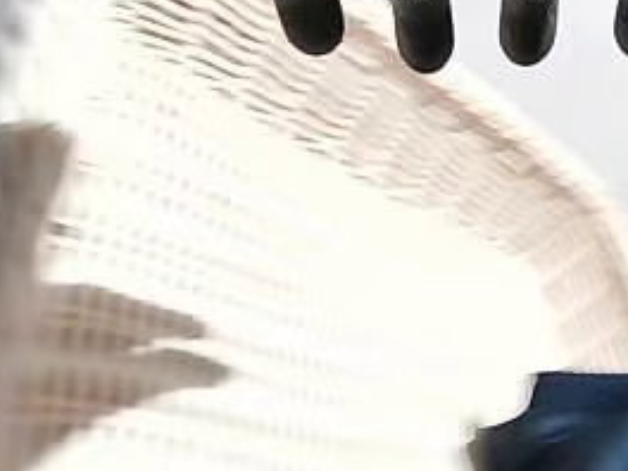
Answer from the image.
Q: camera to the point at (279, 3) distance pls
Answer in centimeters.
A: Maybe 15.0 centimeters.
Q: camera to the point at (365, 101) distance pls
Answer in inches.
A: The depth is 12.6 inches.
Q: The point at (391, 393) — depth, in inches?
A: 11.1 inches from the camera.
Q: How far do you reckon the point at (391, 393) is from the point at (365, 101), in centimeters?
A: 12.4 centimeters or so.
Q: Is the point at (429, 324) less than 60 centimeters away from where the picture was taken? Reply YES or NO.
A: YES
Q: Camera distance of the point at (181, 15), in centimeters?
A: 28.1 centimeters or so.
